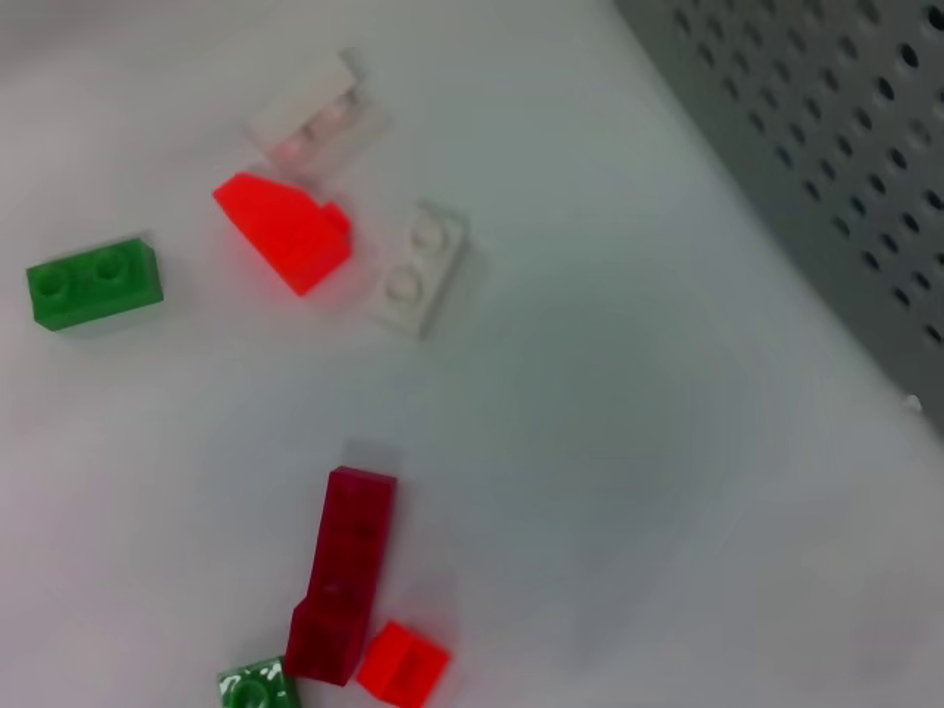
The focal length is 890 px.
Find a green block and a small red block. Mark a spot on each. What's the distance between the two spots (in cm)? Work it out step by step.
Green block: at (112, 279), depth ≈ 23.4 cm
Small red block: at (404, 664), depth ≈ 20.4 cm
Gap across the image ≈ 11.9 cm
Depth gap = 23.4 - 20.4 = 3.0 cm
Straight-line distance = √(gap across the image² + depth gap²) = √(11.9² + 3.0²) = 12.3 cm
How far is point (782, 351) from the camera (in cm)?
23.3
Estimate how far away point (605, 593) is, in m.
0.219
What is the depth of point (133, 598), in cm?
22.4
